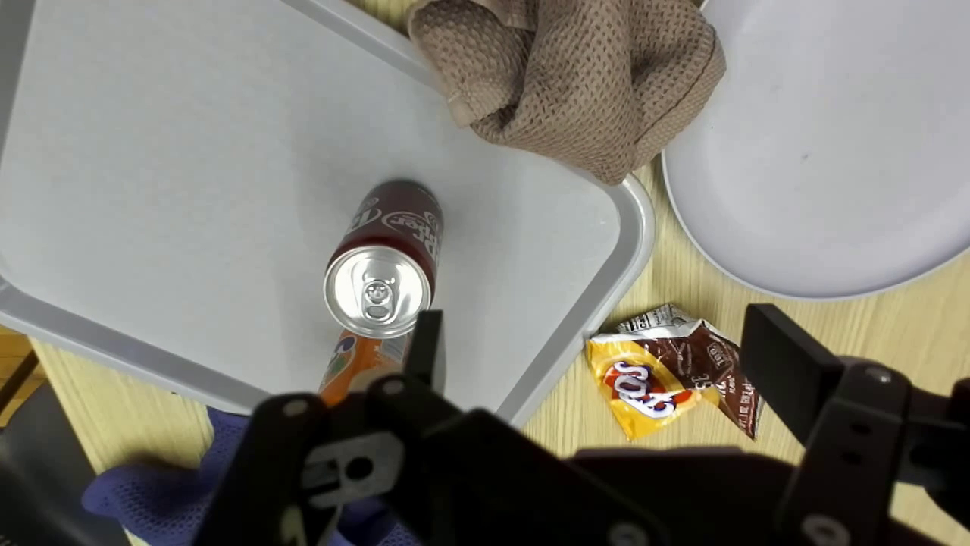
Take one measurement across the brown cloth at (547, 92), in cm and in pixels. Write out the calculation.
Actual size ≈ 14.5 cm
Edge pixels: (444, 92), (711, 92)
Size in pixels = 711 − 444 = 267 px
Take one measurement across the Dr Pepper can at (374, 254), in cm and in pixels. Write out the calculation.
Actual size ≈ 4.9 cm
Edge pixels: (340, 243), (435, 274)
Size in pixels = √((435 − 340)² + (274 − 243)²) = 100 px
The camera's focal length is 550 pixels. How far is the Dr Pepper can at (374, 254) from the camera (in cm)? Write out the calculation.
Distance = focal length × actual size / size in pixels = 550 × 4.9 / 100 = 26.9 cm
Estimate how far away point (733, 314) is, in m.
0.42
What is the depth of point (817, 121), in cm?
35.4
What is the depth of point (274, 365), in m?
0.42
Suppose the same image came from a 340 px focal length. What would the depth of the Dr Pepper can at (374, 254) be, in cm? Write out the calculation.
Distance = focal length × actual size / size in pixels = 340 × 4.9 / 100 = 16.7 cm
